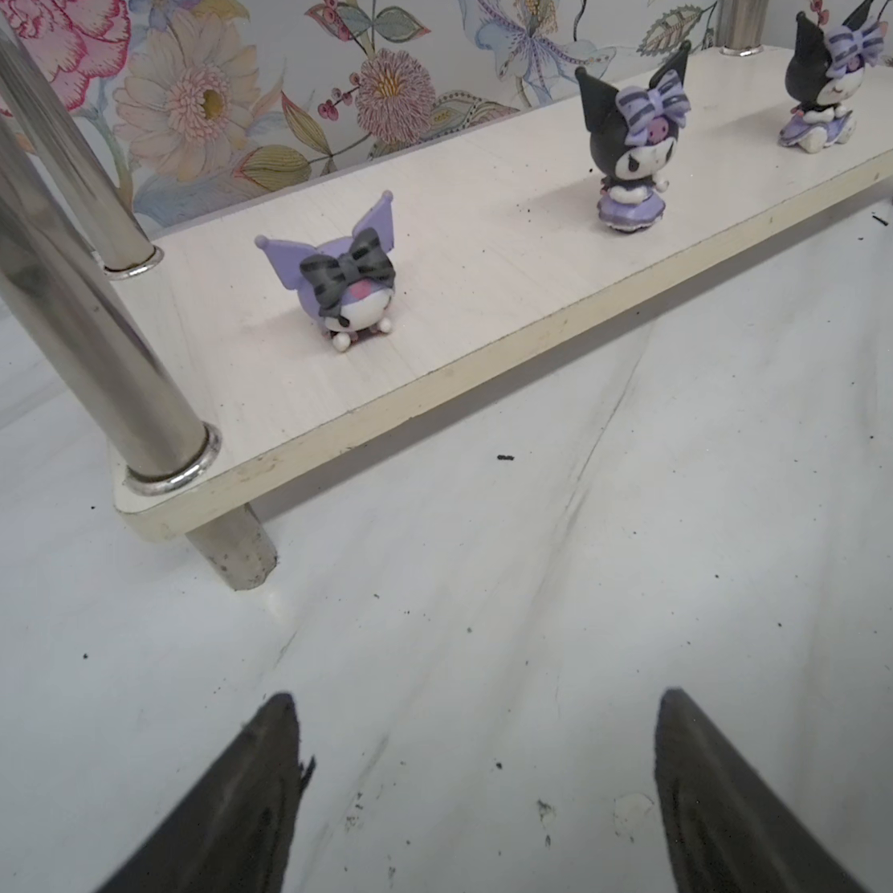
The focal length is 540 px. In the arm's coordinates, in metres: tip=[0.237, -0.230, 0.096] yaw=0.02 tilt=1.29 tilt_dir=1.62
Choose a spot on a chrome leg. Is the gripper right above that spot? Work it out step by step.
Chrome leg: at (232, 541)
Going straight down, the gripper lands at: (506, 849)
Error right in the image ≈ -0.097 m
Error up in the image ≈ 0.086 m
Image right, in the arm's axes = (cos(yaw), sin(yaw)) = (cos(0.02), sin(0.02)) = (1.000, 0.020)
Image up, in the arm's axes = (-sin(yaw), cos(yaw)) = (-0.020, 1.000)
Move = error right · image right + error up · image up = -0.097 · (1.000, 0.020) + 0.086 · (-0.020, 1.000) = (-0.099, 0.084) m
New position = tip + move = (0.237, -0.230) + (-0.099, 0.084) = (0.138, -0.146) m
Length of the move = √((-0.099)² + 0.084²) = 0.130 m
Lined up (within 0.02 m)? 0.130 ≥ 0.02, so no
